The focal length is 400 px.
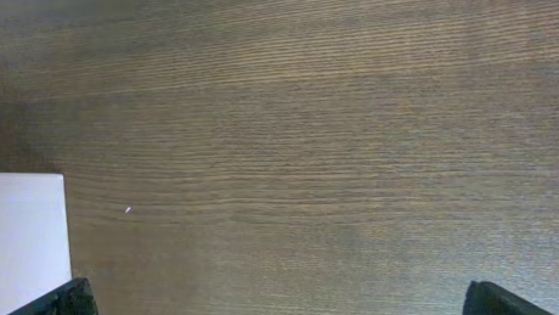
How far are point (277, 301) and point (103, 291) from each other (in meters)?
0.14

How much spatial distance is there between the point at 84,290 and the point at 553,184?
0.904ft

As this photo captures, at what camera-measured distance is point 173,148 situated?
31.1 cm

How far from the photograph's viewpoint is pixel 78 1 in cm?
33.9

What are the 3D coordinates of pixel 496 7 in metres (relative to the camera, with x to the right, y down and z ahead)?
(0.149, -0.103, 0.266)

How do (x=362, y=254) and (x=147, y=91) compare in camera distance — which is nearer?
(x=362, y=254)

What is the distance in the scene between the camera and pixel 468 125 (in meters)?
0.27

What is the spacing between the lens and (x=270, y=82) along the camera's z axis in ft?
0.98

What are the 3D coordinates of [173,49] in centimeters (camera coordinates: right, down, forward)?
(-8.5, -8.7, 31.7)

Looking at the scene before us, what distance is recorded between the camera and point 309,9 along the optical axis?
29.5 centimetres

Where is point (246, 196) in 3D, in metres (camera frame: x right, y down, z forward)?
(-0.025, 0.029, 0.296)

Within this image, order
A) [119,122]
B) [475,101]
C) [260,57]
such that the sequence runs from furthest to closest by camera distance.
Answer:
[119,122] > [260,57] > [475,101]

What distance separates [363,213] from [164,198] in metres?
0.15

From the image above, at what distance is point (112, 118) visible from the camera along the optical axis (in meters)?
0.33

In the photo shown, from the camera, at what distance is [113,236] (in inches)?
12.50

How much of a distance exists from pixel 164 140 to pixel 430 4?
0.22 m

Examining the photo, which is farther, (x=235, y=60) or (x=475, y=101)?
(x=235, y=60)

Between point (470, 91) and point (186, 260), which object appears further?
point (186, 260)

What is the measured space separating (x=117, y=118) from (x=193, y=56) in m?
0.08

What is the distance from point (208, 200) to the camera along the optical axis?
11.89 inches

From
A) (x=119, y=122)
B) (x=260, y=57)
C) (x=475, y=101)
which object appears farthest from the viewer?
(x=119, y=122)

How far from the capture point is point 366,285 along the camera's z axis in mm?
273

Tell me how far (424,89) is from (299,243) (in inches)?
5.53
